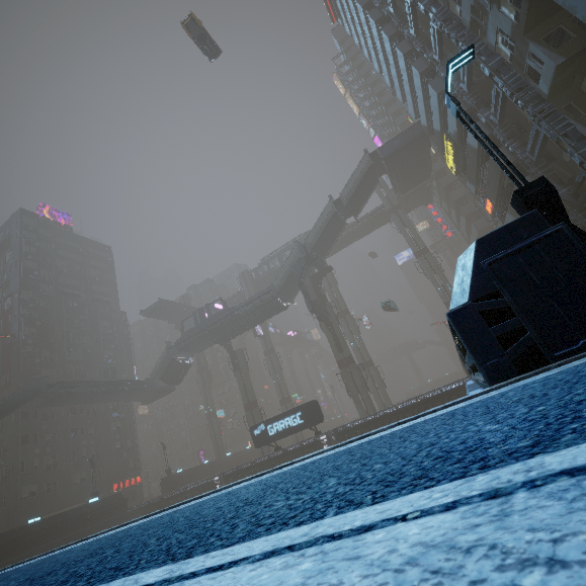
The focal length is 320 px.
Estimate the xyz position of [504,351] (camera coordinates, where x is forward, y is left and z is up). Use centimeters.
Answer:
(465, -299, -82)

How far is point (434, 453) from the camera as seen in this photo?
1591mm

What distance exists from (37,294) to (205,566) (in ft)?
209

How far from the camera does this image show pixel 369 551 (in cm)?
78

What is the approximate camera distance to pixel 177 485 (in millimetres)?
45448

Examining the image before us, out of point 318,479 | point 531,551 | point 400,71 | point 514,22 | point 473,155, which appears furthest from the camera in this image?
point 400,71

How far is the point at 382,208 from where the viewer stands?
5703cm

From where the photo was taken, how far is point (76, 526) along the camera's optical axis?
33.5m

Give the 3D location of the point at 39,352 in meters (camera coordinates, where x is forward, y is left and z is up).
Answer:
(46.95, 36.86, -8.59)

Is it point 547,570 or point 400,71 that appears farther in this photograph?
point 400,71

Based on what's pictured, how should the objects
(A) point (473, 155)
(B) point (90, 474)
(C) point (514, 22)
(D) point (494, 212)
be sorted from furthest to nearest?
(B) point (90, 474) → (D) point (494, 212) → (A) point (473, 155) → (C) point (514, 22)

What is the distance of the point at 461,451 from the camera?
1.42m

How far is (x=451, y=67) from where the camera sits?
26.0ft

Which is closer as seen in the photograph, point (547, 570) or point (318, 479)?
point (547, 570)

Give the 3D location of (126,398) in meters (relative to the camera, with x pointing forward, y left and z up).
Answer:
(48.85, 25.10, -15.68)

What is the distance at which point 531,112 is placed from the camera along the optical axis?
60.5 feet

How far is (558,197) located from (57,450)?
58.4m

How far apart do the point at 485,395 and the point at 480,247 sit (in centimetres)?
244

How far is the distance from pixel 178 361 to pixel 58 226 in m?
40.5

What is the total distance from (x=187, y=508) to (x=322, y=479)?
2.93 metres

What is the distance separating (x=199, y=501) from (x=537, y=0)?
1060 inches

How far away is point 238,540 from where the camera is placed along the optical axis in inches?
54.8
